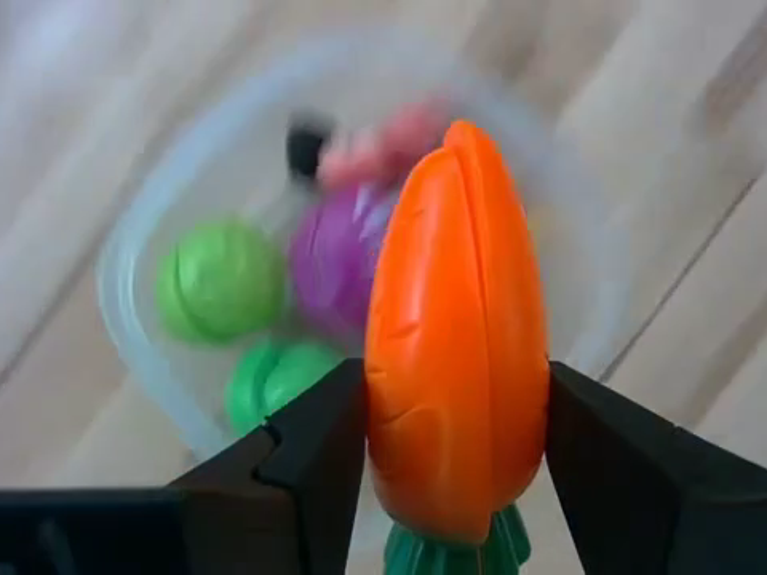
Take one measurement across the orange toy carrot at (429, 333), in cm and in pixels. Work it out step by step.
Real size ≈ 3.2 cm
Edge pixels: (368, 333), (544, 333)
Size in pixels = 544 - 368 = 176 px
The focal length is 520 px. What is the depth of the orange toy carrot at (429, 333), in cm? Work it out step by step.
Depth = focal length * real size / size in pixels = 520 * 3.2 / 176 = 9.5 cm
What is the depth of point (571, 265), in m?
0.24
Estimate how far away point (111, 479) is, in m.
0.24
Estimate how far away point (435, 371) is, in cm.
8.8
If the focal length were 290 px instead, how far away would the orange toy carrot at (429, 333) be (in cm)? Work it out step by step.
Depth = focal length * real size / size in pixels = 290 * 3.2 / 176 = 5.3 cm
